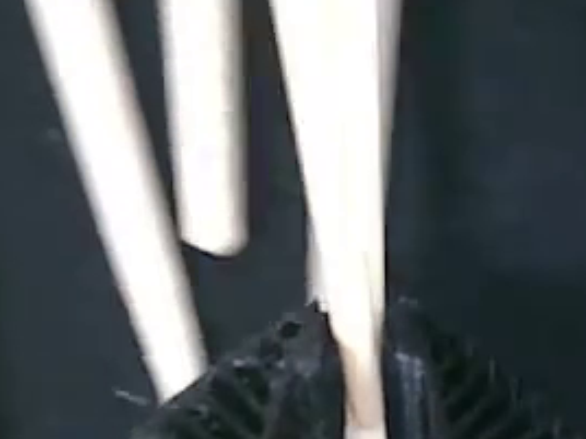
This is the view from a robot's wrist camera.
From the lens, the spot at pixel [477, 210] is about 136 mm away.
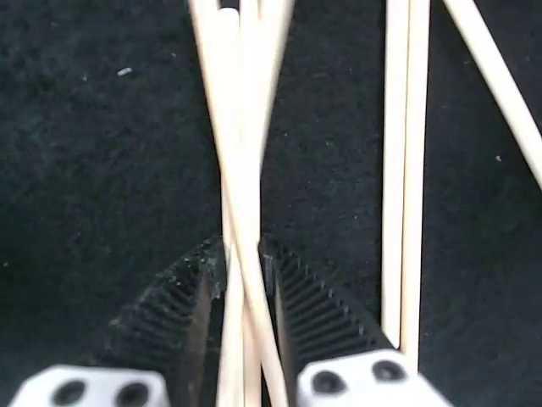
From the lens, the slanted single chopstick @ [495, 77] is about 115 mm away.
